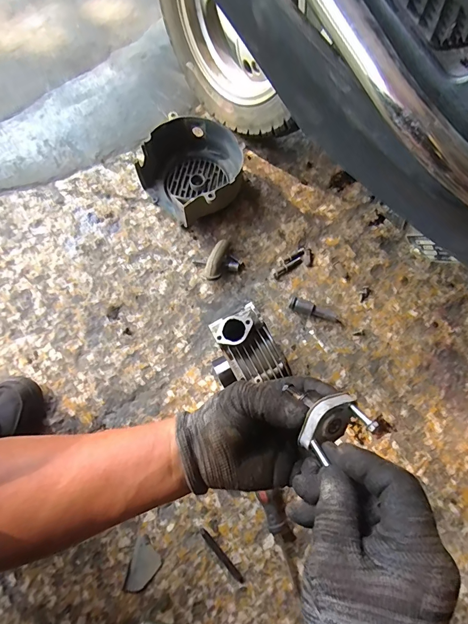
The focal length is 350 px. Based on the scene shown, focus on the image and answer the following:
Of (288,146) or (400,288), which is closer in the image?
(400,288)

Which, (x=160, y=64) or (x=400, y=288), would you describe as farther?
(x=160, y=64)

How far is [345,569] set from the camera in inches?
7.25

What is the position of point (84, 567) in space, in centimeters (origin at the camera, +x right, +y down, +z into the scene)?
(-20.1, 34.4, 47.4)

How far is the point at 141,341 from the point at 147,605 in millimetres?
355

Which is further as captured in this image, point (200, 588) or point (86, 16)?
point (86, 16)

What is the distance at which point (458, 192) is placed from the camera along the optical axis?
0.737 ft

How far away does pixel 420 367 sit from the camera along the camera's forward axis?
0.557 metres

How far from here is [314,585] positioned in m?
0.189

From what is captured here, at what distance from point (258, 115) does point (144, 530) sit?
2.204 ft

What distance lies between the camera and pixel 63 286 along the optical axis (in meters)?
0.601

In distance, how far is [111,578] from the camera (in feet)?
1.542

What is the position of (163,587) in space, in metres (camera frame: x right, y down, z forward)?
(-0.094, 0.363, 0.466)

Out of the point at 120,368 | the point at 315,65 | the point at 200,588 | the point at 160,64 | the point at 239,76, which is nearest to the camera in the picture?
the point at 315,65

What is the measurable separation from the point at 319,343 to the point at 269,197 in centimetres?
28.8

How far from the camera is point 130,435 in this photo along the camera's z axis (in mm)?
298

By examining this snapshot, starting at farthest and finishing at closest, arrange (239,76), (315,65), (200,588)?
(239,76), (200,588), (315,65)

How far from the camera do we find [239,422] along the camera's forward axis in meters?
0.276

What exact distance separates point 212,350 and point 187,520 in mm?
245

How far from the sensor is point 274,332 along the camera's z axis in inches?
22.84

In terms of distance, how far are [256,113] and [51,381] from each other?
22.03 inches

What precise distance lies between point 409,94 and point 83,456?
32.5 centimetres

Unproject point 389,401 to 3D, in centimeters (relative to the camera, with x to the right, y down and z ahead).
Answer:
(23.8, 13.6, 54.1)
